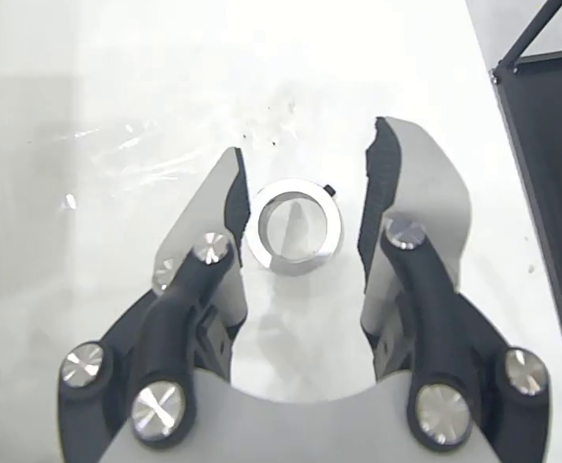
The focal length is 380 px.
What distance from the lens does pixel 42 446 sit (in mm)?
226

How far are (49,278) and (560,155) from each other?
850mm

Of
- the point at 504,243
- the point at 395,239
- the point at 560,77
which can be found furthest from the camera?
the point at 560,77

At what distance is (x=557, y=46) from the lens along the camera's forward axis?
0.73 metres

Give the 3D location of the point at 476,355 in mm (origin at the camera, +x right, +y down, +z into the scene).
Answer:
(37, 24, 74)

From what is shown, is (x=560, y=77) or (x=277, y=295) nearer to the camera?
(x=277, y=295)

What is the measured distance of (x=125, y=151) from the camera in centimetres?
22.4

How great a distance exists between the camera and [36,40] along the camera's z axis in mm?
237

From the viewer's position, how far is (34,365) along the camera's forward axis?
228mm

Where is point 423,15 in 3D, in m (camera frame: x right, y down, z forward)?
(0.083, -0.126, 0.196)

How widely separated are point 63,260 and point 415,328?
21.4cm

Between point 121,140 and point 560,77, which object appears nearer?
point 121,140

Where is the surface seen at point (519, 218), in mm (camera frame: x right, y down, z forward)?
(124, -5, 187)

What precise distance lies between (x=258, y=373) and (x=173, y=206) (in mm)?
98

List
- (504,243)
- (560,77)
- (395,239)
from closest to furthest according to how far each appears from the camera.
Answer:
(395,239), (504,243), (560,77)

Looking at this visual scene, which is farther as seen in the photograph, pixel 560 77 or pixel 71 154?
pixel 560 77

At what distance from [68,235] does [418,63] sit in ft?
0.73

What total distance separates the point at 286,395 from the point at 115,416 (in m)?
0.14

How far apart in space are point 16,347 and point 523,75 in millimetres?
907

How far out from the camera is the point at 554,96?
0.69 m

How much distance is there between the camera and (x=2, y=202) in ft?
0.77

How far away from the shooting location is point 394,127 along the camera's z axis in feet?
0.34

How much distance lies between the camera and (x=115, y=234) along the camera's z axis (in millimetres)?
223
